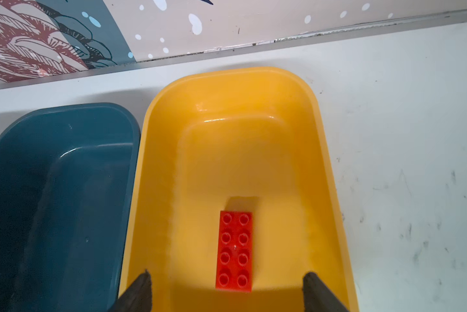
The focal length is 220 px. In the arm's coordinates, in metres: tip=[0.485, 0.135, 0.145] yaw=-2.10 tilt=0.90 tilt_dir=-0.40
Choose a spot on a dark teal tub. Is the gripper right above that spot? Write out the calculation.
Dark teal tub: at (18, 169)
Where the gripper would land: (245, 273)
Gap right in the image ≈ -0.247 m
Gap up in the image ≈ 0.097 m
Image right, in the arm's axes = (cos(yaw), sin(yaw)) = (cos(-2.10), sin(-2.10)) = (-0.505, -0.863)
Image up, in the arm's axes = (-sin(yaw), cos(yaw)) = (0.863, -0.505)
Move = gap right × image right + gap up × image up = -0.247 × (-0.505, -0.863) + 0.097 × (0.863, -0.505) = (0.208, 0.164) m
Target = tip + move = (0.485, 0.135) + (0.208, 0.164) = (0.693, 0.299) m
Distance to move = √(0.208² + 0.164²) = 0.265 m
Lined up (within 0.02 m)? 0.265 ≥ 0.02, so no
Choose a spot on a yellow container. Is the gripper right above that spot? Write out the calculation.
Yellow container: at (304, 135)
Where the gripper would land: (245, 273)
Gap right in the image ≈ 0.066 m
Gap up in the image ≈ 0.117 m
Image right, in the arm's axes = (cos(yaw), sin(yaw)) = (cos(-2.10), sin(-2.10)) = (-0.505, -0.863)
Image up, in the arm's axes = (-sin(yaw), cos(yaw)) = (0.863, -0.505)
Move = gap right × image right + gap up × image up = 0.066 × (-0.505, -0.863) + 0.117 × (0.863, -0.505) = (0.068, -0.116) m
Target = tip + move = (0.485, 0.135) + (0.068, -0.116) = (0.553, 0.019) m
Distance to move = √(0.068² + (-0.116)²) = 0.134 m
Lined up (within 0.02 m)? 0.134 ≥ 0.02, so no
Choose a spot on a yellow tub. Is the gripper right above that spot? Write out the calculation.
Yellow tub: at (321, 155)
Where the gripper would land: (245, 273)
Gap right in the image ≈ 0.068 m
Gap up in the image ≈ 0.082 m
Image right, in the arm's axes = (cos(yaw), sin(yaw)) = (cos(-2.10), sin(-2.10)) = (-0.505, -0.863)
Image up, in the arm's axes = (-sin(yaw), cos(yaw)) = (0.863, -0.505)
Move = gap right × image right + gap up × image up = 0.068 × (-0.505, -0.863) + 0.082 × (0.863, -0.505) = (0.036, -0.100) m
Target = tip + move = (0.485, 0.135) + (0.036, -0.100) = (0.521, 0.035) m
Distance to move = √(0.036² + (-0.100)²) = 0.106 m
Lined up (within 0.02 m)? 0.106 ≥ 0.02, so no
